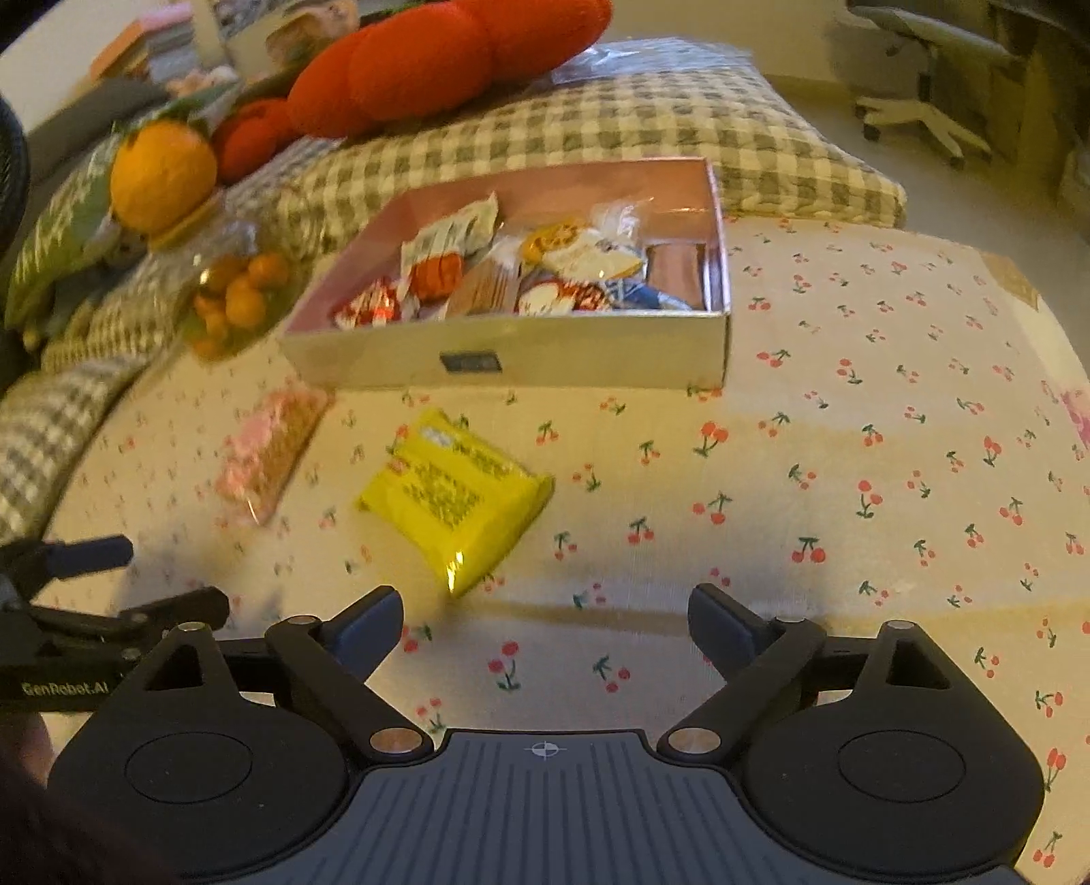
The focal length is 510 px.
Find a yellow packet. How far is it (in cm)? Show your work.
Position in the image: (457, 497)
Edge pixels: (415, 546), (492, 446)
Size in pixels = sqrt((492 - 415)**2 + (546 - 446)**2) = 126 px
Actual size ~ 5.4 cm
Depth = focal length * actual size / size in pixels = 510 * 5.4 / 126 = 21.9 cm
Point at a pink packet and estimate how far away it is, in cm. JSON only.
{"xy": [270, 457], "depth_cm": 25.0}
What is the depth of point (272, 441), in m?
0.252
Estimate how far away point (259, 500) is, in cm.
24.2
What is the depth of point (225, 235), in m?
0.334
